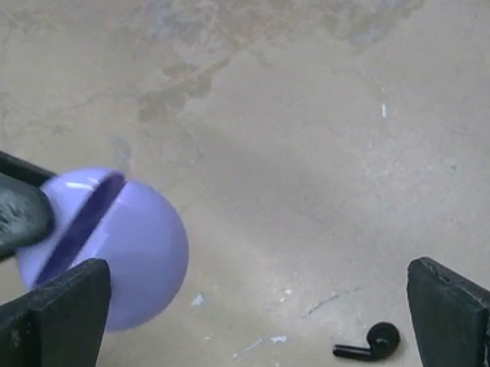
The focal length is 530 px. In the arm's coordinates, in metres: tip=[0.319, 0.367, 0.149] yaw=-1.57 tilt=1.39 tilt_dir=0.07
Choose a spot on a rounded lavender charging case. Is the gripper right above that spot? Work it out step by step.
Rounded lavender charging case: pixel (112, 220)
Spot straight below the gripper: (352, 356)
Offset right in the image ≈ -0.040 m
Offset up in the image ≈ 0.016 m
Image right, in the arm's axes = (cos(yaw), sin(yaw)) = (cos(-1.57), sin(-1.57)) = (0.001, -1.000)
Image up, in the arm's axes = (-sin(yaw), cos(yaw)) = (1.000, 0.001)
Move = offset right × image right + offset up × image up = -0.040 × (0.001, -1.000) + 0.016 × (1.000, 0.001) = (0.016, 0.040) m
Goal = tip + move = (0.319, 0.367) + (0.016, 0.040) = (0.335, 0.407) m
Distance to move = √(0.016² + 0.040²) = 0.043 m
Lined up (within 0.02 m)? 0.043 ≥ 0.02, so no
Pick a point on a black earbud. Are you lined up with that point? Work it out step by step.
Black earbud: pixel (384, 339)
Spot straight below the gripper: (352, 356)
Offset right in the image ≈ 0.016 m
Offset up in the image ≈ 0.006 m
Image right, in the arm's axes = (cos(yaw), sin(yaw)) = (cos(-1.57), sin(-1.57)) = (0.001, -1.000)
Image up, in the arm's axes = (-sin(yaw), cos(yaw)) = (1.000, 0.001)
Move = offset right × image right + offset up × image up = 0.016 × (0.001, -1.000) + 0.006 × (1.000, 0.001) = (0.006, -0.016) m
Goal = tip + move = (0.319, 0.367) + (0.006, -0.016) = (0.325, 0.351) m
Distance to move = √(0.006² + (-0.016)²) = 0.017 m
Lined up (within 0.02 m)? 0.017 < 0.02, so yes
